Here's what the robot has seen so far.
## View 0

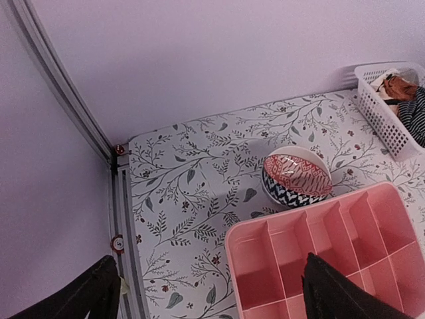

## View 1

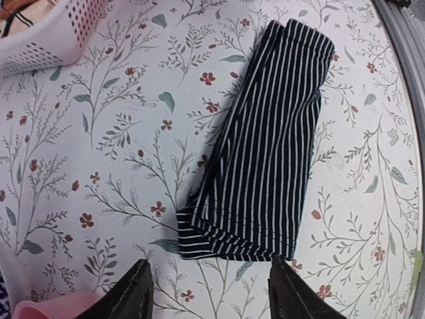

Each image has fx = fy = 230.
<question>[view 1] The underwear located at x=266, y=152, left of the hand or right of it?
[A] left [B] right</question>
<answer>[B] right</answer>
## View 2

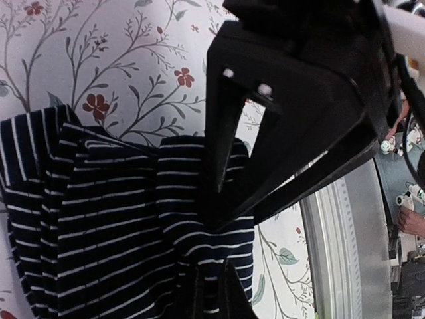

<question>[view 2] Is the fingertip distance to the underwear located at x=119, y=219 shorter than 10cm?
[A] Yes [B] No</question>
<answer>[A] Yes</answer>
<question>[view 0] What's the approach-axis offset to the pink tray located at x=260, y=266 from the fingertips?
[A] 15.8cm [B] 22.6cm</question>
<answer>[A] 15.8cm</answer>
